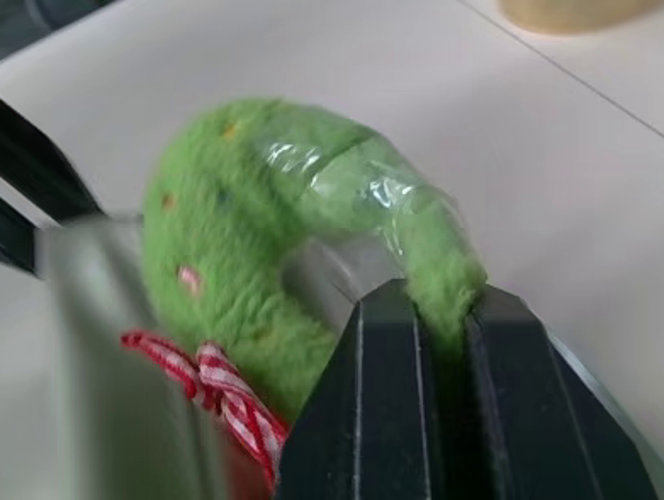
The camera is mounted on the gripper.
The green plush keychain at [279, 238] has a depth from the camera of 4.3 in.
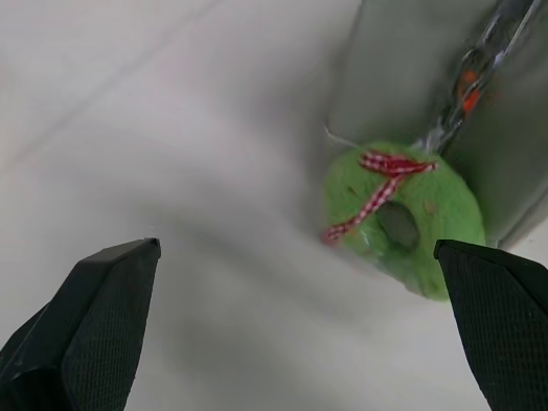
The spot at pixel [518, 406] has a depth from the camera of 2.7 in.
